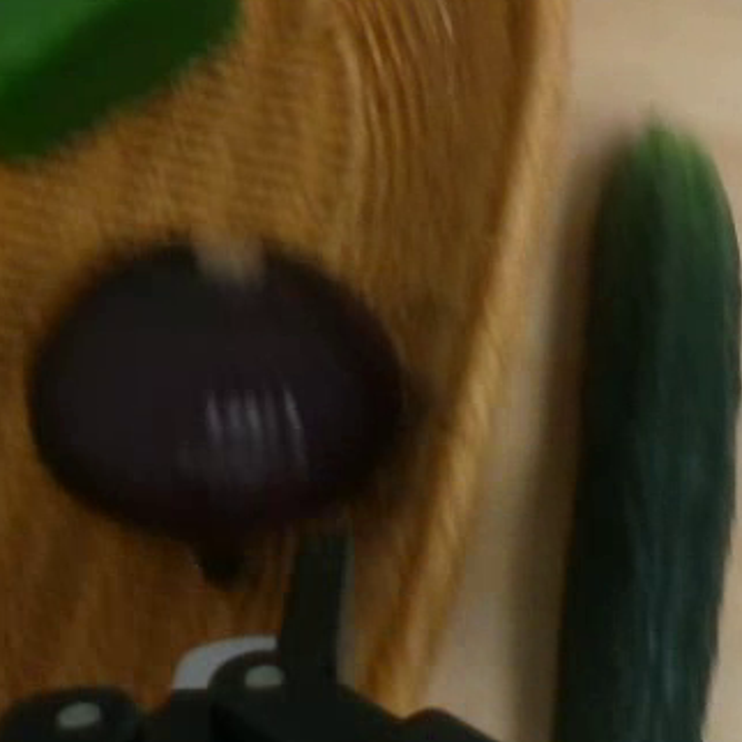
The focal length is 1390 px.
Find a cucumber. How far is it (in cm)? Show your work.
Location: (662, 379)
Edge pixels: (582, 454), (734, 467)
Apparent span = √((734 - 582)² + (467 - 454)²) = 153 px
Actual span ≈ 3.6 cm
Depth = focal length × actual span / apparent span = 1390 × 3.6 / 153 = 32.7 cm
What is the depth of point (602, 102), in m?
0.38
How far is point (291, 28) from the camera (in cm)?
37.4
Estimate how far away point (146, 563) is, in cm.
34.6
